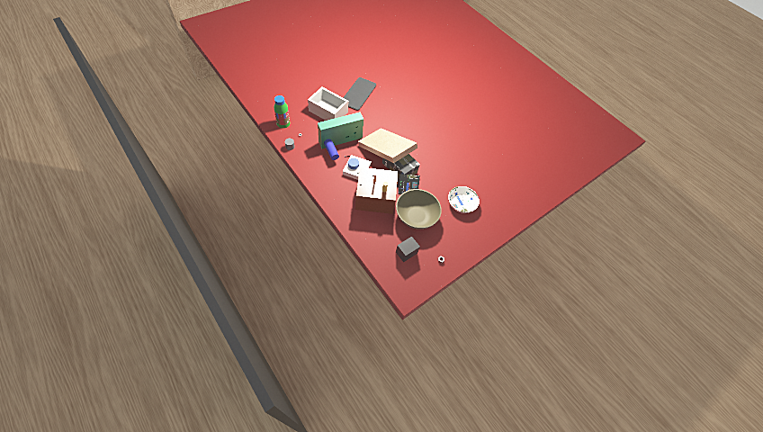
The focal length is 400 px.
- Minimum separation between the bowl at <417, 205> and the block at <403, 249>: 3 cm
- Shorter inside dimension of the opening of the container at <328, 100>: 6 cm
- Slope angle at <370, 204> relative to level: 90 deg
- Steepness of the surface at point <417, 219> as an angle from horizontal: 1 deg
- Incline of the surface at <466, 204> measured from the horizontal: 1 deg
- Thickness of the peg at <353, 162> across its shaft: 3 cm
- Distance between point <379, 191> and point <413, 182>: 14 cm
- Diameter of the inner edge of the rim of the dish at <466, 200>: 9 cm
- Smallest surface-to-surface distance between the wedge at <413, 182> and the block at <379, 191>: 1 cm
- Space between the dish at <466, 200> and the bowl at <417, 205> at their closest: 4 cm
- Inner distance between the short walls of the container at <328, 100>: 10 cm
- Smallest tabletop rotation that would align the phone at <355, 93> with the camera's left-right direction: 66 deg
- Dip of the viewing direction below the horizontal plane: 58 deg
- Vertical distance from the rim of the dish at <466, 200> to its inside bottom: 2 cm
